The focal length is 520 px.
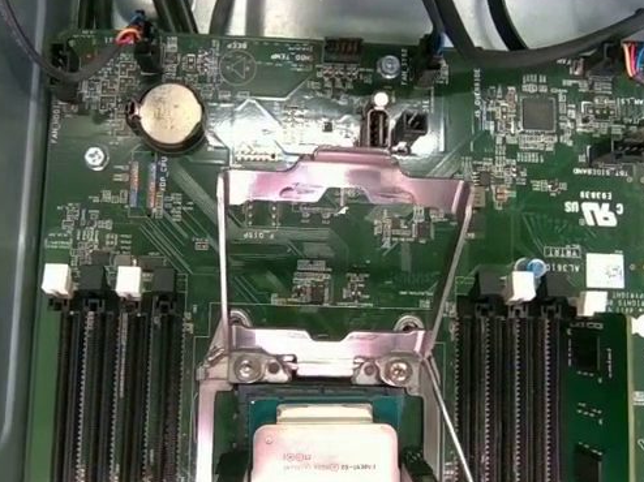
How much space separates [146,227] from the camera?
6.42 inches

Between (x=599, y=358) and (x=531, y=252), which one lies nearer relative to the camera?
(x=599, y=358)

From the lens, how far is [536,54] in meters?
0.175

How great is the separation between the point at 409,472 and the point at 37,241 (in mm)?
132

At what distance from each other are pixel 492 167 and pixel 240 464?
12.3 centimetres

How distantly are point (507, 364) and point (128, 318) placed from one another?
11.9 cm

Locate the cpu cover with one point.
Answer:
[336, 180]

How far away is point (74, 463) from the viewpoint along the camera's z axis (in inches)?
5.90

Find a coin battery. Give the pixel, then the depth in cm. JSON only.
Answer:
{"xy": [170, 116], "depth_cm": 16.2}

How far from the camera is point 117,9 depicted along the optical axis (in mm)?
188

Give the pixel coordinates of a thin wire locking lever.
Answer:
(454, 438)

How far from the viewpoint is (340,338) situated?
0.164 metres

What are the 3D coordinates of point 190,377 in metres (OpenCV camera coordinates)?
(-0.041, 0.042, 0.157)

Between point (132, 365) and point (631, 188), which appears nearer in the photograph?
point (132, 365)

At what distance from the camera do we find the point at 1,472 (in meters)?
0.141

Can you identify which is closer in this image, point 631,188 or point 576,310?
point 576,310

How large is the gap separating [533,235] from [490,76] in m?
0.056

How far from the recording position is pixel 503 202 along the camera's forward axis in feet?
0.577

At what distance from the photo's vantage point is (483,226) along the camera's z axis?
17.4cm

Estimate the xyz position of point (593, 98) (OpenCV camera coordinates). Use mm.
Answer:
(93, -49, 184)
